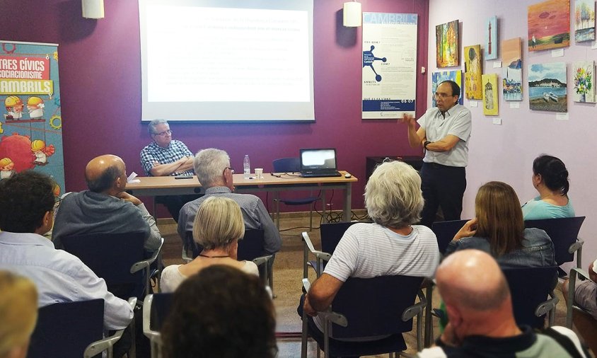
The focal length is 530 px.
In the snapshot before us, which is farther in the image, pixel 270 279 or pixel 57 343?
pixel 270 279

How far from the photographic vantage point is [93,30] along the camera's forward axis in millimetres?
5629

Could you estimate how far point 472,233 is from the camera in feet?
8.38

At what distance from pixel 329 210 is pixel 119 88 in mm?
2807

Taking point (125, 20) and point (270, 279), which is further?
point (125, 20)

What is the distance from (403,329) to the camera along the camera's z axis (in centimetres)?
217

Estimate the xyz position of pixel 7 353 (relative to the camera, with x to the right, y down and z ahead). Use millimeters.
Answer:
(-439, 263, 797)

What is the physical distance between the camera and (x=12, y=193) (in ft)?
6.67

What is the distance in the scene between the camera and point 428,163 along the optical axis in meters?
4.58

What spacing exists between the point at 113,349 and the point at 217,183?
129 centimetres

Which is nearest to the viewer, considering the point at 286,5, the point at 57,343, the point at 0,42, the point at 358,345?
the point at 57,343

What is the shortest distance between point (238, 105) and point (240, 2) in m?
1.13

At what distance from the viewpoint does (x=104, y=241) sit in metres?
2.61

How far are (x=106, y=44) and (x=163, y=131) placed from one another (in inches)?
56.5

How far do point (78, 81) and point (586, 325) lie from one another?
17.0ft

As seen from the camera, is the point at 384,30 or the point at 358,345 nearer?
the point at 358,345

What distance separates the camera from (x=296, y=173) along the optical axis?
5.12 m

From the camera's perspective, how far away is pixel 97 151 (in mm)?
5852

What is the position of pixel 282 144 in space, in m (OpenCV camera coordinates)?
(-0.19, -0.40, 6.23)

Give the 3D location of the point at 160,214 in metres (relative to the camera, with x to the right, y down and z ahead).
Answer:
(-1.58, 0.40, 6.07)

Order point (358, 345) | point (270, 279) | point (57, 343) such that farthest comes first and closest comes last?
1. point (270, 279)
2. point (358, 345)
3. point (57, 343)

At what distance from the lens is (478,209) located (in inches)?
92.3

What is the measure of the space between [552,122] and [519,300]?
2562 millimetres
